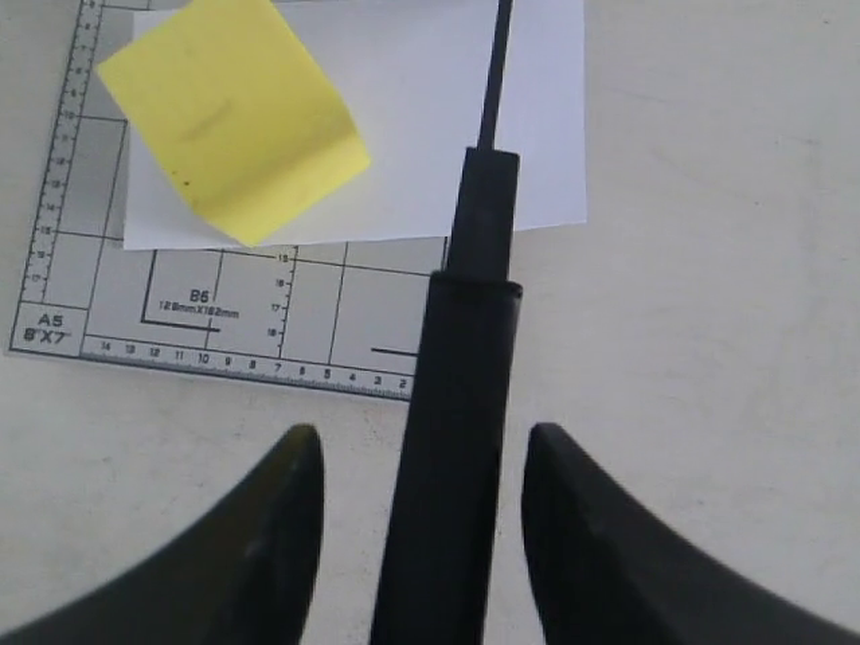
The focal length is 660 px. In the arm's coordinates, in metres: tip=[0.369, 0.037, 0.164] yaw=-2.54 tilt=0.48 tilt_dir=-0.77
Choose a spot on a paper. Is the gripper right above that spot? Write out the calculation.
Paper: pixel (246, 126)
Spot straight below the gripper: (425, 470)
Gap right in the image ~ -0.065 m
Gap up in the image ~ 0.094 m
Image right, in the arm's axes = (cos(yaw), sin(yaw)) = (cos(-2.54), sin(-2.54)) = (-0.824, -0.566)
Image up, in the arm's axes = (-sin(yaw), cos(yaw)) = (0.566, -0.824)
Move = gap right * image right + gap up * image up = -0.065 * (-0.824, -0.566) + 0.094 * (0.566, -0.824) = (0.107, -0.041) m
Goal = tip + move = (0.369, 0.037) + (0.107, -0.041) = (0.476, -0.004) m
Distance to move = sqrt(0.107**2 + (-0.041)**2) = 0.115 m
Lined up (within 0.02 m)? 0.115 >= 0.02, so no
